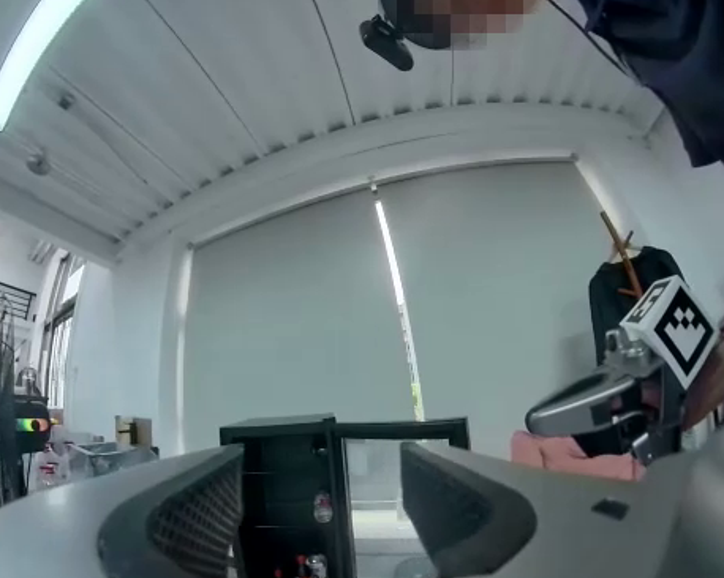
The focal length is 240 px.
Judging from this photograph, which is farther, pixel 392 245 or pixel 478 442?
pixel 392 245

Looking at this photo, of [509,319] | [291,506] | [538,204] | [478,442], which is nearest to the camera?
[291,506]

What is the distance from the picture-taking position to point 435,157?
5.868 ft

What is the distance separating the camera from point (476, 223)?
162.6 cm

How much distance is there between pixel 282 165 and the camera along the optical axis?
185.3 cm

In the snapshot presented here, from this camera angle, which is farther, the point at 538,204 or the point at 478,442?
the point at 538,204

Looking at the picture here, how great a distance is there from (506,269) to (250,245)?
1993 millimetres

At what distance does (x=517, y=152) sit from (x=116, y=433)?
410.3 cm

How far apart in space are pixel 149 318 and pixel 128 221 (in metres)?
1.37

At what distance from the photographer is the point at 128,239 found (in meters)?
2.13

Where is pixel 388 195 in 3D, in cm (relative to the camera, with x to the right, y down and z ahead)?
(21.1, -73.8, 185.3)

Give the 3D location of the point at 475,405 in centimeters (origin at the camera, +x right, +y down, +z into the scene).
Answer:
(66.9, 64.5, 122.6)

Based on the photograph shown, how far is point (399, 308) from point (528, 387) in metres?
0.92

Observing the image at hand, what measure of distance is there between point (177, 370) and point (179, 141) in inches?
77.61

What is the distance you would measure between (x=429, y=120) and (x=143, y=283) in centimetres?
301.6

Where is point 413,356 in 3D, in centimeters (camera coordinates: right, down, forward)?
(31.5, 39.7, 138.9)

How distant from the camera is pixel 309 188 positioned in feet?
6.30

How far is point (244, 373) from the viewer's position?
1.54 m

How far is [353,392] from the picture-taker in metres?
1.37

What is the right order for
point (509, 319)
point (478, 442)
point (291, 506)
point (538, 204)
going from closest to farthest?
1. point (291, 506)
2. point (478, 442)
3. point (509, 319)
4. point (538, 204)

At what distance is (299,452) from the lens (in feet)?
2.43

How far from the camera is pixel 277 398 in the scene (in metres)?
1.43

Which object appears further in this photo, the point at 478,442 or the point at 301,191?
the point at 301,191
